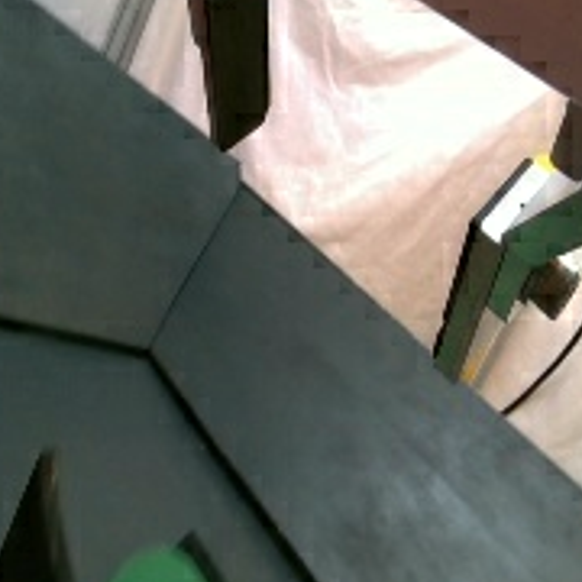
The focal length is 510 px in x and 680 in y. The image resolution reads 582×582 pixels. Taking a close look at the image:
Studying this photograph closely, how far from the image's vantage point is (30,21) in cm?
42.1

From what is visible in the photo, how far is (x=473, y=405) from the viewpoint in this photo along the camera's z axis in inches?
17.25

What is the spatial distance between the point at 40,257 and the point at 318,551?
0.272 metres

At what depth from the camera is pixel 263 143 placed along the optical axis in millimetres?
727

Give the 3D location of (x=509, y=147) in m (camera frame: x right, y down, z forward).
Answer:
(0.237, -0.117, 0.547)

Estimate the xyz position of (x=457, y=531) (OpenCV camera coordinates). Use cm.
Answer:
(12.5, 13.6, 37.1)

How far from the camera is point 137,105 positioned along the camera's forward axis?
0.507m

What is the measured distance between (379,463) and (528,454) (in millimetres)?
126

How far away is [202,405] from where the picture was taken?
442 mm

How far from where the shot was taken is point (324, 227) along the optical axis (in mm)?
645

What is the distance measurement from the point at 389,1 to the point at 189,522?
552 millimetres

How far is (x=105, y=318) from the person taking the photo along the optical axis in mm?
442

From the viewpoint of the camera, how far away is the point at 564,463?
1.580 feet

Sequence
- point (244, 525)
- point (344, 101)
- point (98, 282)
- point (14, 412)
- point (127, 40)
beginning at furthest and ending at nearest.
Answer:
point (127, 40) > point (344, 101) > point (98, 282) > point (244, 525) > point (14, 412)

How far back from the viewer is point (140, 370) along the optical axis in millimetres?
461

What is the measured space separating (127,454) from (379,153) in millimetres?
416

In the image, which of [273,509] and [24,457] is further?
[273,509]

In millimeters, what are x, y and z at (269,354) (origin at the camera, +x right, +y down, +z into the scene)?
(-19, 45, 473)

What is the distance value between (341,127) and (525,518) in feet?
1.393

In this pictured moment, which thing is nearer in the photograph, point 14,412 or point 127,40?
point 14,412

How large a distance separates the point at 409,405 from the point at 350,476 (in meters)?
0.077

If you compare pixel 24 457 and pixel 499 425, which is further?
pixel 499 425

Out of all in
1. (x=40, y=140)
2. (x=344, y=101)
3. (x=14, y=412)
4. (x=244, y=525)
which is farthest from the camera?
(x=344, y=101)
